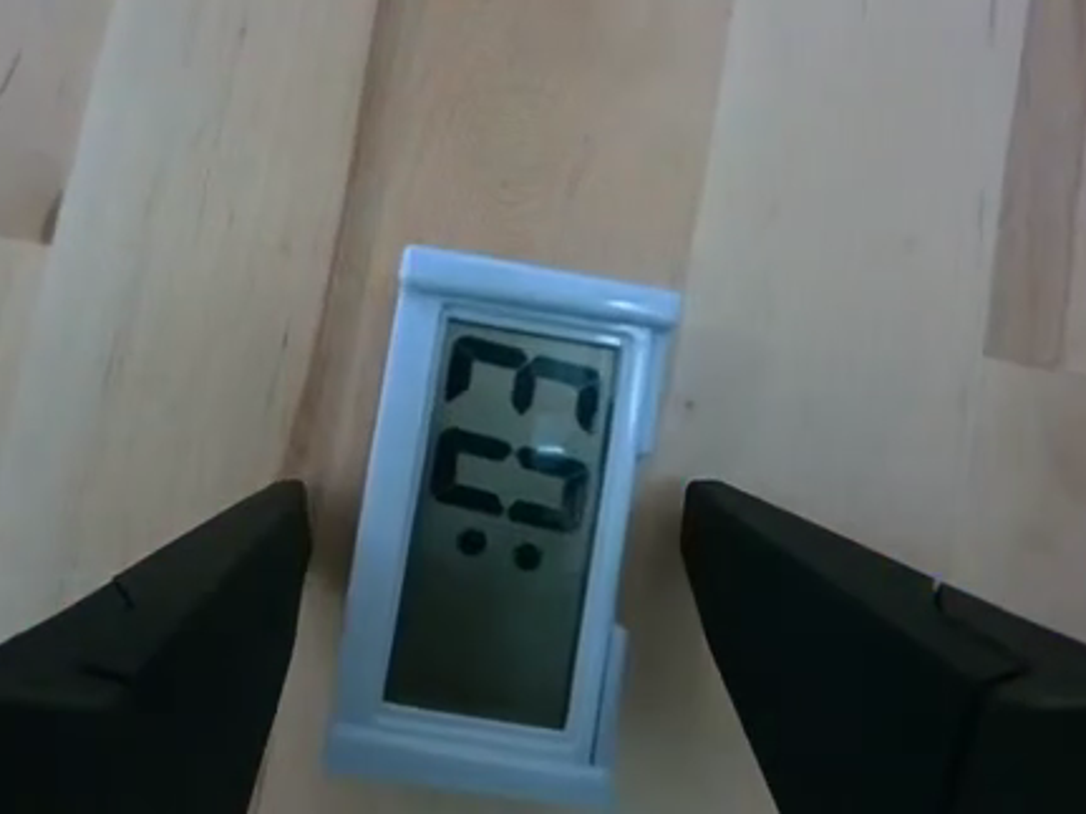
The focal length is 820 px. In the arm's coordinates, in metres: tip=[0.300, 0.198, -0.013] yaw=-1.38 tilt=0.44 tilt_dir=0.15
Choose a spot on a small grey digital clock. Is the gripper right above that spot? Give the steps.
Small grey digital clock: at (492, 535)
Where the gripper would land: (500, 509)
Offset right in the image ≈ -0.002 m
Offset up in the image ≈ -0.002 m
Image right, in the arm's axes = (cos(yaw), sin(yaw)) = (cos(-1.38), sin(-1.38)) = (0.190, -0.982)
Image up, in the arm's axes = (-sin(yaw), cos(yaw)) = (0.982, 0.190)
Move = offset right · image right + offset up · image up = -0.002 · (0.190, -0.982) + (-0.002) · (0.982, 0.190) = (-0.002, 0.002) m
Target = tip + move = (0.300, 0.198) + (-0.002, 0.002) = (0.298, 0.200) m
Length of the move = √((-0.002)² + 0.002²) = 0.003 m
Lined up (within 0.02 m)? 0.003 < 0.02, so yes
